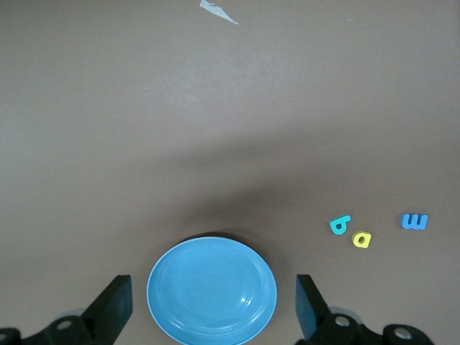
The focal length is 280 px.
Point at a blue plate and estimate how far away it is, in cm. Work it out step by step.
Position in the image: (211, 287)
Opposite edges: (146, 290), (276, 290)
Size in pixels = 276 - 146 = 130 px
Real size ≈ 19.6 cm
Depth = focal length · real size / size in pixels = 280 · 19.6 / 130 = 42.2 cm
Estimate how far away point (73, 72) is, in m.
0.372
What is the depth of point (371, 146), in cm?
39.6
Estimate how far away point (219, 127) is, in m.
0.390
